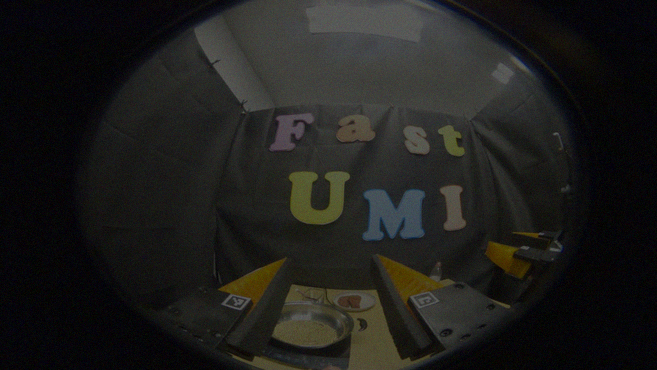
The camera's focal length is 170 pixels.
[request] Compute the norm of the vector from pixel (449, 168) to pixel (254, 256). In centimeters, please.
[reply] That's roughly 118.9 cm.
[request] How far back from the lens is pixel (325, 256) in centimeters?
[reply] Somewhere near 73.3 cm.
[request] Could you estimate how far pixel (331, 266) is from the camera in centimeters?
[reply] Approximately 72.2 cm.
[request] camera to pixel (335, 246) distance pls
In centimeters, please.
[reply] 73.6 cm from the camera.
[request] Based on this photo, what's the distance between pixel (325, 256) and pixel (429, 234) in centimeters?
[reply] Approximately 51.6 cm.
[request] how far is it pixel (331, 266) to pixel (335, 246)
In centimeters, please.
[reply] Looks like 11.7 cm.
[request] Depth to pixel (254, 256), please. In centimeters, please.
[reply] Somewhere near 77.0 cm.
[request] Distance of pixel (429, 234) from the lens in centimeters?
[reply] Roughly 64.2 cm.
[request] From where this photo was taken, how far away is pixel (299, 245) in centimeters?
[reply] Approximately 75.5 cm.
